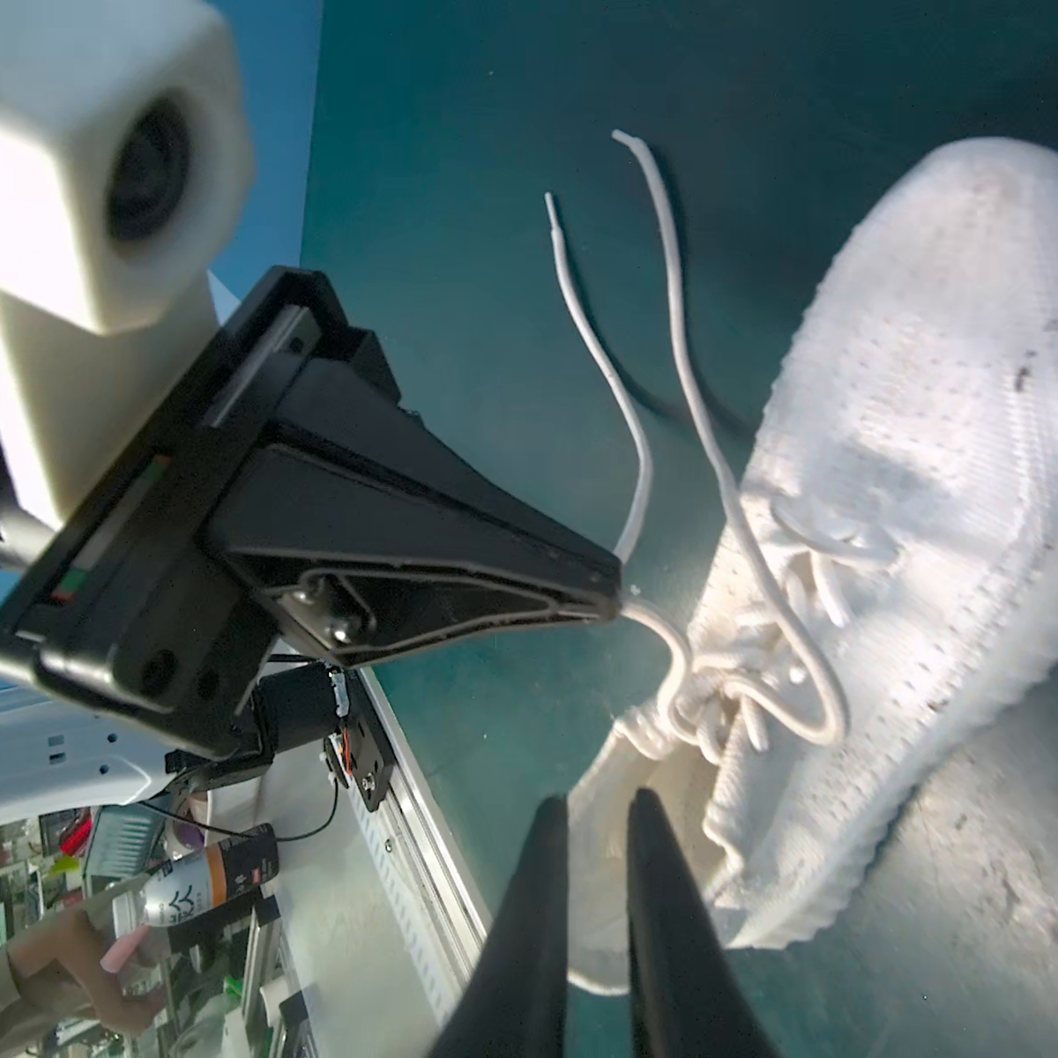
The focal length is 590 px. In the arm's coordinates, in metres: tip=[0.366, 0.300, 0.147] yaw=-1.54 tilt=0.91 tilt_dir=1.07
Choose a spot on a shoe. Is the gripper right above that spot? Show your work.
Shoe: pixel (953, 413)
Spot straight below the gripper: (822, 686)
Gap right in the picture: about 0.022 m
Gap up in the picture: about 0.063 m
Picture right, in the arm's axes = (cos(yaw), sin(yaw)) = (cos(-1.54), sin(-1.54)) = (0.031, -1.000)
Picture up, in the arm's axes = (-sin(yaw), cos(yaw)) = (1.000, 0.031)
Move = gap right * picture right + gap up * picture up = 0.022 * (0.031, -1.000) + 0.063 * (1.000, 0.031) = (0.064, -0.020) m
Target = tip + move = (0.366, 0.300) + (0.064, -0.020) = (0.430, 0.280) m
Distance to move = sqrt(0.064^2 + (-0.020)^2) = 0.067 m
Lined up (within 0.02 m)? 0.067 >= 0.02, so no
